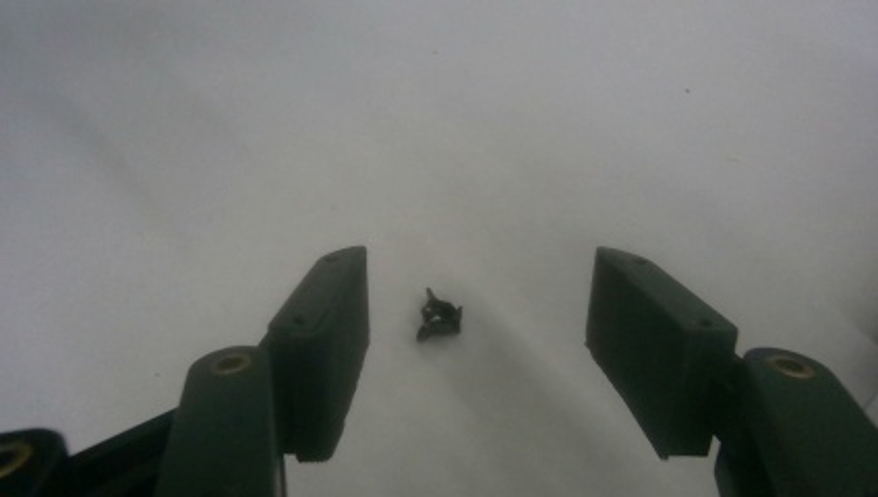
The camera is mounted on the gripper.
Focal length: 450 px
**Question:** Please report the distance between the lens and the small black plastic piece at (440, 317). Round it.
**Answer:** 0.14m

